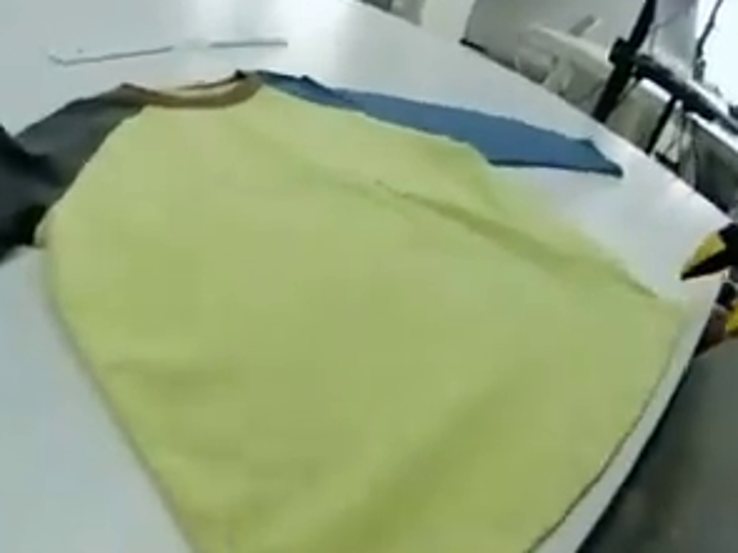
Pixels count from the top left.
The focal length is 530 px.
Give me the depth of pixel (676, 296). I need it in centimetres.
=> 39.9 centimetres
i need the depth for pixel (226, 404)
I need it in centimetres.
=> 19.4 centimetres
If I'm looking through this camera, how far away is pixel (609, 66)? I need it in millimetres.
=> 1975 millimetres
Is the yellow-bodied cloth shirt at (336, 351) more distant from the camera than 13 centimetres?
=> yes
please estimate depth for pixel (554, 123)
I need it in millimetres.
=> 676 millimetres
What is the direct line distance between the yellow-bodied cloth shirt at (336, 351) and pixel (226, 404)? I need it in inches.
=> 2.3 inches
